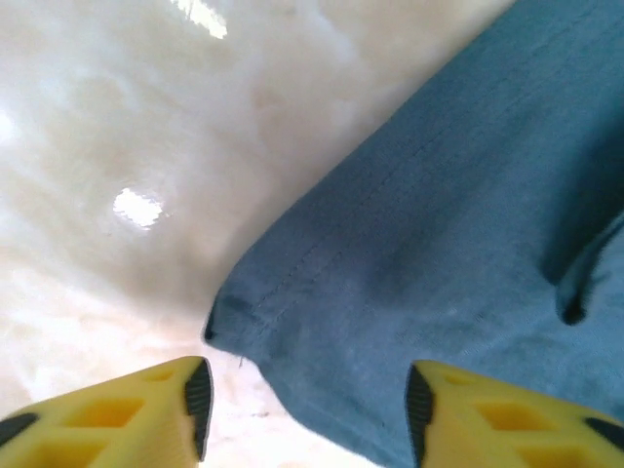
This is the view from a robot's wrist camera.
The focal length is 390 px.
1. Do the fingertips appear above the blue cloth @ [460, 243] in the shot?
no
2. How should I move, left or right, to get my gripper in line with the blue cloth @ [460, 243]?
right
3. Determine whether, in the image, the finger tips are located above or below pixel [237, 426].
above
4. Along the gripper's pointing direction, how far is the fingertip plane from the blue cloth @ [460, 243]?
around 2.6 cm
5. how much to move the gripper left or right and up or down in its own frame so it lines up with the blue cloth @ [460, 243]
right 4.2 cm and up 2.4 cm
